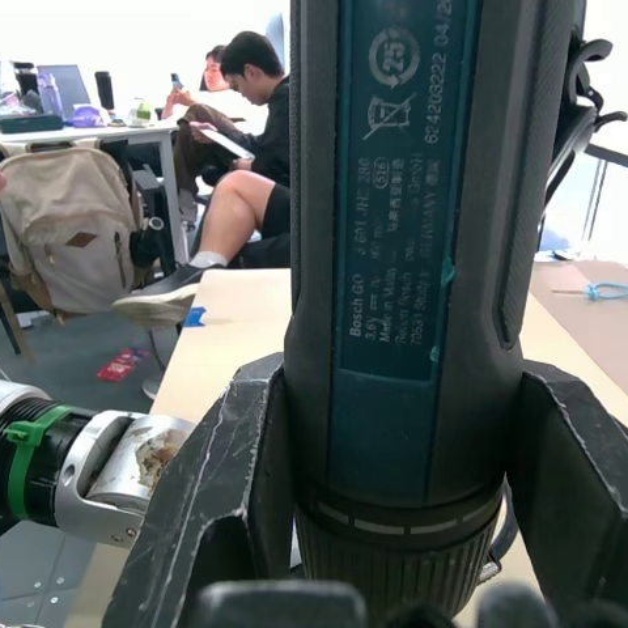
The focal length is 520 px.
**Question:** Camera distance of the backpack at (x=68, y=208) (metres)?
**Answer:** 1.136

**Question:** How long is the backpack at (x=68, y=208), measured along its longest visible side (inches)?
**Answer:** 16.1

